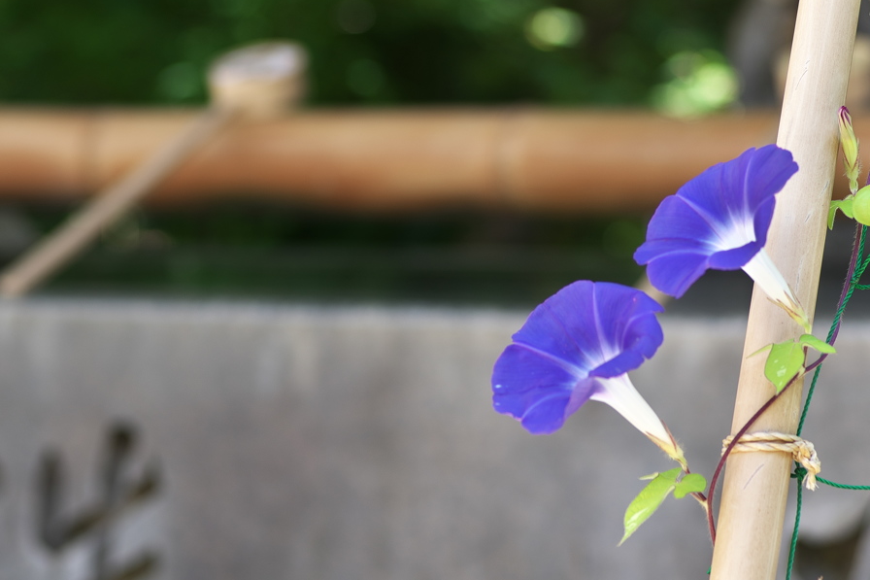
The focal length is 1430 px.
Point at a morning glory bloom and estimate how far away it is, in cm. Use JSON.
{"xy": [581, 359], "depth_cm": 50.7}
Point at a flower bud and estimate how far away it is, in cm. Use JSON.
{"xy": [850, 150], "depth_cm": 51.6}
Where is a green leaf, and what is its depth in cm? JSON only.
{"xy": [649, 501], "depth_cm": 50.5}
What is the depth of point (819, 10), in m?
0.538
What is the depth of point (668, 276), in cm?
48.5
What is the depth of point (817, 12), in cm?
53.8
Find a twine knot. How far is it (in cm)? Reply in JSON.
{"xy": [785, 446], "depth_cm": 51.4}
